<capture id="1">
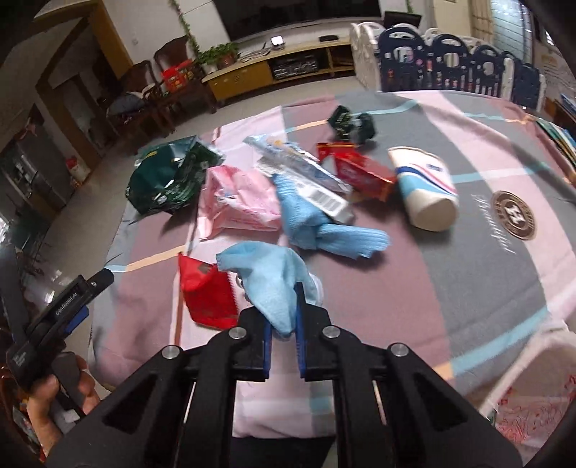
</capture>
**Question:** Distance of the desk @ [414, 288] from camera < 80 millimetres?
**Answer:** No

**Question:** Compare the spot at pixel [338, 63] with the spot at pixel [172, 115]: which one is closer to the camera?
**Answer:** The spot at pixel [338, 63] is in front.

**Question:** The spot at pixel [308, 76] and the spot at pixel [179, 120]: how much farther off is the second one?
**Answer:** The gap is 367 millimetres.

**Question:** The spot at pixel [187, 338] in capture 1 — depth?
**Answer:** 200 millimetres or so.

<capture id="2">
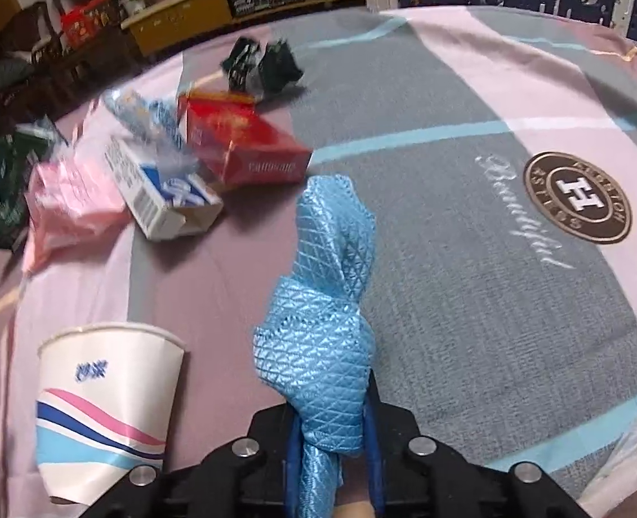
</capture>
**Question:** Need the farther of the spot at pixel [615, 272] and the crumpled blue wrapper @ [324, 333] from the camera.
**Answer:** The spot at pixel [615, 272].

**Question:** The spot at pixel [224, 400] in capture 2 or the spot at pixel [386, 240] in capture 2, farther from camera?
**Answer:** the spot at pixel [386, 240] in capture 2

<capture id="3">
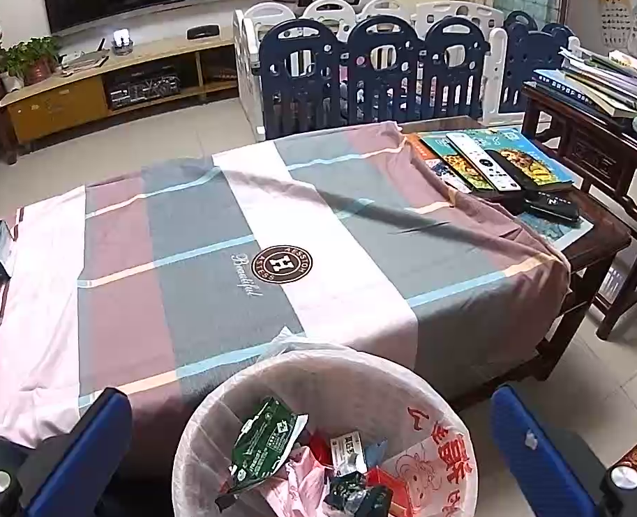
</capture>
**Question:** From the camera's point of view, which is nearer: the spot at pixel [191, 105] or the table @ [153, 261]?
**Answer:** Closer: the table @ [153, 261]

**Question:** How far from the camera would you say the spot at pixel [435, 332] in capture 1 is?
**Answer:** Roughly 143 millimetres from the viewpoint.

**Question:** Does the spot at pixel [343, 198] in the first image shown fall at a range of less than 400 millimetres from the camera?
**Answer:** Yes

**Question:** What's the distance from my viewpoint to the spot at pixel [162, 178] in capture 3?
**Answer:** 774 millimetres, roughly.

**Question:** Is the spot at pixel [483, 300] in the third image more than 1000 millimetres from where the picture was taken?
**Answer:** No

